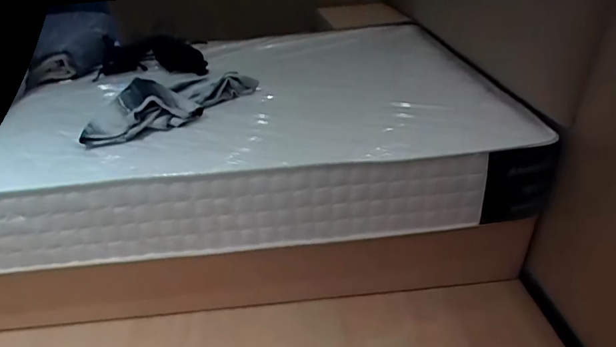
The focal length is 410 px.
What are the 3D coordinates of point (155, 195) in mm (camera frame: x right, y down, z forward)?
(-360, 51, 973)

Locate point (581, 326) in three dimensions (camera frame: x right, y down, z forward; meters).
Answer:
(0.701, 0.393, 1.063)

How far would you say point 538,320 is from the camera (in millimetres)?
1117

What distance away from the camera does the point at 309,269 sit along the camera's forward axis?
3.643ft

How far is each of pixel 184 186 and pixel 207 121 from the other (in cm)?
26.9

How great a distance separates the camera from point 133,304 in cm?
116.0

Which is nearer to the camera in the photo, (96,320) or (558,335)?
(558,335)

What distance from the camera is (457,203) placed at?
1.02 m

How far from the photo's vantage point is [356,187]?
983 mm

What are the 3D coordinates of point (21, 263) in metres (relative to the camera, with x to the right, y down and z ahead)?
(-0.732, 0.231, 1.058)

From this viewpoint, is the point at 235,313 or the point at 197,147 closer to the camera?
the point at 197,147

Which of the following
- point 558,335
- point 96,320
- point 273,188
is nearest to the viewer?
point 273,188

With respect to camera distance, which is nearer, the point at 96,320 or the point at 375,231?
the point at 375,231

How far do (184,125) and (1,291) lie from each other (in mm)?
691

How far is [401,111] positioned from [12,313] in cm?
123.6

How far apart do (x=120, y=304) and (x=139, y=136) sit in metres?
0.48

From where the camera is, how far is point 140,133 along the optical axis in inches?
43.68

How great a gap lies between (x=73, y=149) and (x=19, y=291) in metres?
0.44

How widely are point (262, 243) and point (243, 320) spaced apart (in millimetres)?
299

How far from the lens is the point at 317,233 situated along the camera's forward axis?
103.8 centimetres

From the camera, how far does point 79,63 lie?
5.326 feet

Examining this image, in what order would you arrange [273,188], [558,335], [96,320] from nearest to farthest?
[273,188] → [558,335] → [96,320]

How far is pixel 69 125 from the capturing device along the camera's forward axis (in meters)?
1.20
